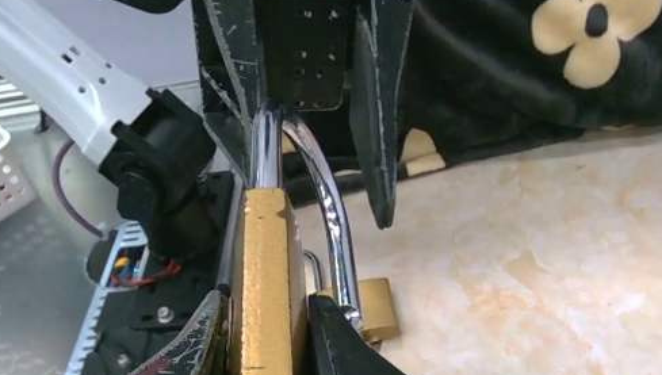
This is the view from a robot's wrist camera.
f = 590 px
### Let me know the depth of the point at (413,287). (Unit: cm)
~47.8 cm

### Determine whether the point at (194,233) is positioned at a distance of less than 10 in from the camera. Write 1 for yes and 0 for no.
0

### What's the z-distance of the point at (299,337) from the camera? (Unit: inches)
~4.2 in

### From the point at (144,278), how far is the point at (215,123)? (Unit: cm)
~32.4 cm

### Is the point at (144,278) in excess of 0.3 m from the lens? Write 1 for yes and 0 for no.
1

